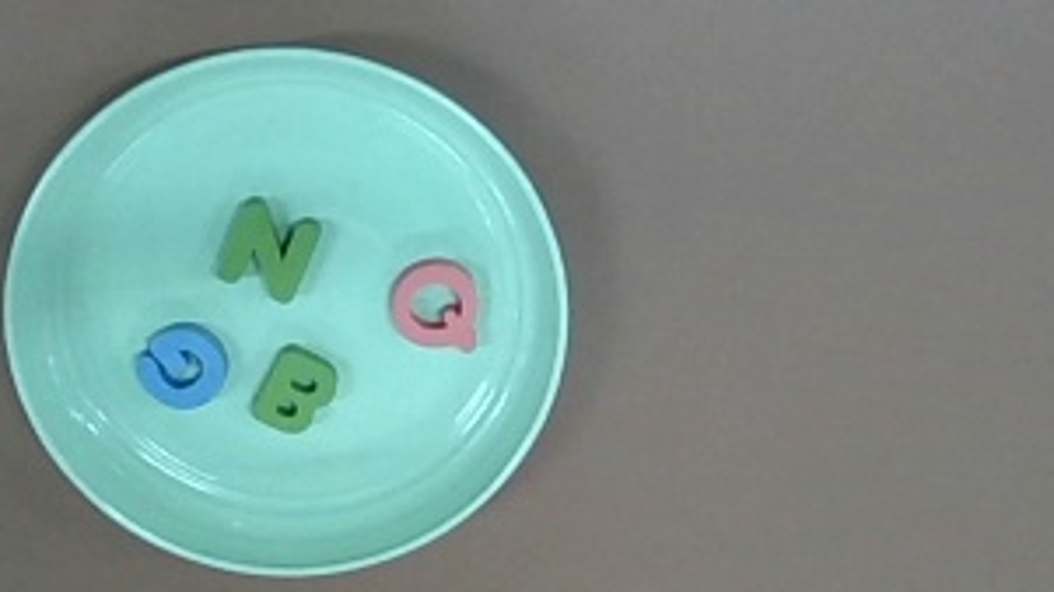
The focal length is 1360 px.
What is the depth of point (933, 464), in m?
0.532
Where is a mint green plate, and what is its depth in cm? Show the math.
Location: (351, 145)
Edge pixels: (8, 311), (565, 311)
Span in the image = 565 − 8 = 557 px
Physical span ≈ 19.6 cm
Distance = focal length × physical span / span in the image = 1360 × 19.6 / 557 = 47.9 cm
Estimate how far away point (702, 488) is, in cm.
53.1
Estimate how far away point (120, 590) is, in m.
0.532
